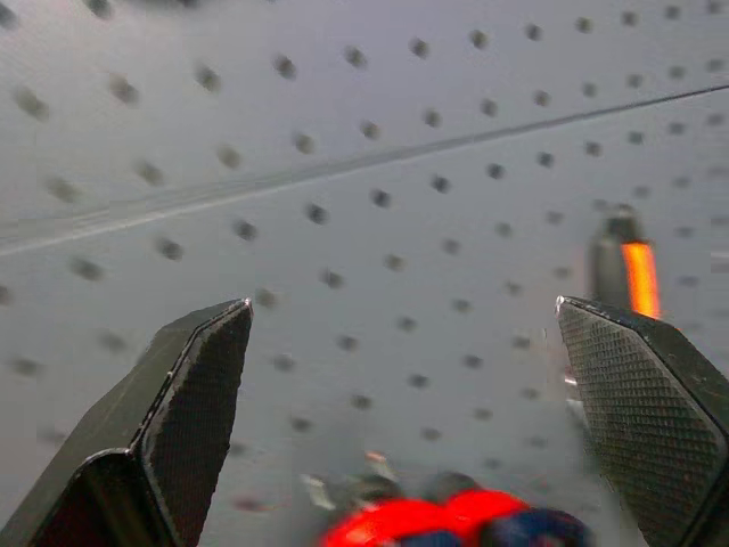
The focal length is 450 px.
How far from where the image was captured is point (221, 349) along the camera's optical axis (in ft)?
0.272

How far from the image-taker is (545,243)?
0.672 ft

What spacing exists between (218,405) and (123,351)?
9.4 cm

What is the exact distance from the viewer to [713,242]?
0.780ft

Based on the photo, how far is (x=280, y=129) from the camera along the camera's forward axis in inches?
6.44

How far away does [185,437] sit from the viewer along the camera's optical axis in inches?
2.67

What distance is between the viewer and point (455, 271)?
0.192 metres

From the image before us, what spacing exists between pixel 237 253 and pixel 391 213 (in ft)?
0.203

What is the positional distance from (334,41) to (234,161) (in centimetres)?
5.9

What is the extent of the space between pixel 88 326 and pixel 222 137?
0.260ft

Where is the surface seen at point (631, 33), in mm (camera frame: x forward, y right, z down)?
(209, 128, -116)

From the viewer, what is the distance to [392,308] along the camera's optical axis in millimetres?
185

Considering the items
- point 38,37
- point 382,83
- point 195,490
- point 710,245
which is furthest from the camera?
point 710,245

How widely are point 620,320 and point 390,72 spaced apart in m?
0.133

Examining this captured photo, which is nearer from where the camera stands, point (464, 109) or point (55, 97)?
point (55, 97)

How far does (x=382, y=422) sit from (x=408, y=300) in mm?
52

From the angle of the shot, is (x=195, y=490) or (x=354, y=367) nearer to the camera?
(x=195, y=490)

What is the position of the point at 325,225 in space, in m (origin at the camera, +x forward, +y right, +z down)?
(0.173, -0.014, -0.020)

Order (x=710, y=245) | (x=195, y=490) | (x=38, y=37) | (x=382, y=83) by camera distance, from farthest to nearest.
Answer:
(x=710, y=245) → (x=382, y=83) → (x=38, y=37) → (x=195, y=490)

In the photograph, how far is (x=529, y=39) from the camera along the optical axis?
192 millimetres

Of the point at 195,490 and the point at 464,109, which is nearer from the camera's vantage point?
the point at 195,490

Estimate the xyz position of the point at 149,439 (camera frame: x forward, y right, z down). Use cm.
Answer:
(6.0, -2.9, 2.2)

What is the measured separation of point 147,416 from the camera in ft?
0.203
